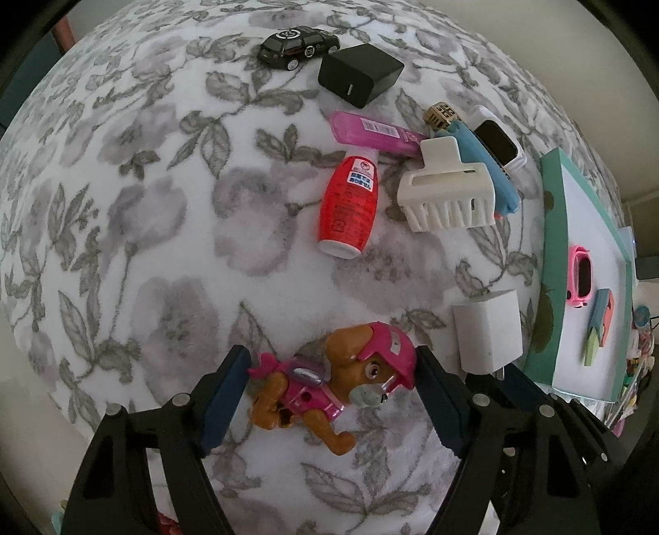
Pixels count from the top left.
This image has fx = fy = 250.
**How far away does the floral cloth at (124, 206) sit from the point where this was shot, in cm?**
11.5 centimeters

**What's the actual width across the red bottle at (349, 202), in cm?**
2.8 centimeters

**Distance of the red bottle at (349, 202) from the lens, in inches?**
4.6 inches

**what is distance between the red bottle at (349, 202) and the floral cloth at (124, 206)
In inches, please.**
5.5 inches

